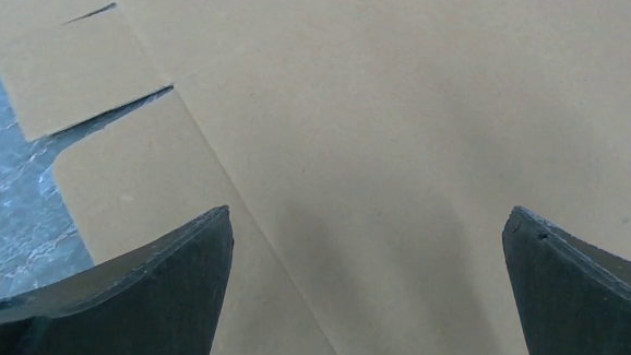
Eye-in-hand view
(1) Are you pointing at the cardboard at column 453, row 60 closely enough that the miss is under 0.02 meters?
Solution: no
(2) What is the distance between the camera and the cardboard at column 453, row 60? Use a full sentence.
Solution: The camera depth at the cardboard at column 453, row 60 is 0.221 meters.
